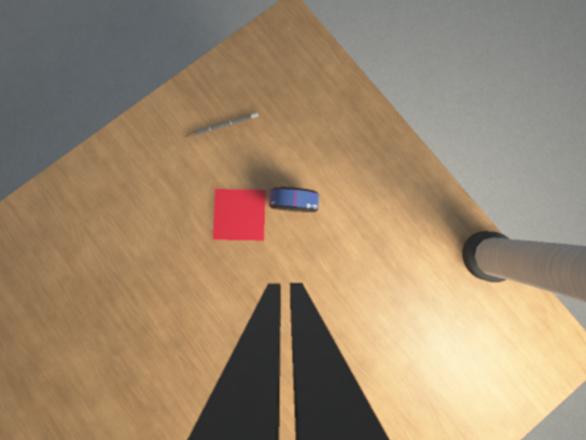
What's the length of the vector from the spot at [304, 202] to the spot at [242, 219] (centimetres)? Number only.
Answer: 13.7
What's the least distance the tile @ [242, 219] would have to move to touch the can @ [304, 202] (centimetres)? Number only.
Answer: 2.2
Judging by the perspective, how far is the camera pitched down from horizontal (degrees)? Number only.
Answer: 89
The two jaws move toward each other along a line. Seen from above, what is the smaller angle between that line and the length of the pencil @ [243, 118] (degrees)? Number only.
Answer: 17
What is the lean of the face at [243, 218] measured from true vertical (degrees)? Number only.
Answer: 90
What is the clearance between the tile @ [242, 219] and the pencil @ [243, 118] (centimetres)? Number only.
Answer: 11.0
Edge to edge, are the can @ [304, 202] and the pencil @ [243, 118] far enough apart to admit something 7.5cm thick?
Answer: yep
